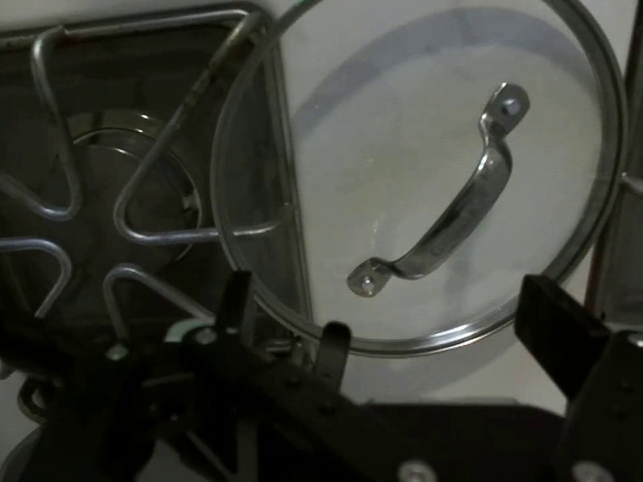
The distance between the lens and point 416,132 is 0.268 m.
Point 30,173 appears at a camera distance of 0.291 m.
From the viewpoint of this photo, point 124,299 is 0.336 m away.
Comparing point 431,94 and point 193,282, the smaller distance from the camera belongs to point 431,94.
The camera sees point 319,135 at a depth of 0.269 m.
